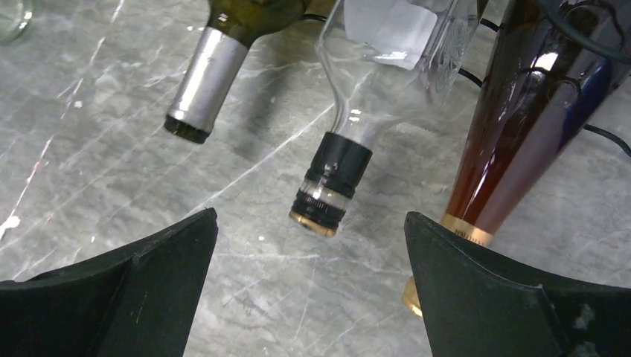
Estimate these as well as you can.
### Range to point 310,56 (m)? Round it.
0.24 m

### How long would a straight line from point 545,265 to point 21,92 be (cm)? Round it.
45 cm

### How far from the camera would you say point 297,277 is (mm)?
246 mm

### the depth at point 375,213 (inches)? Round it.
9 in

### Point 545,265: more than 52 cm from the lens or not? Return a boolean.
false

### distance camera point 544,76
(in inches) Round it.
7 in

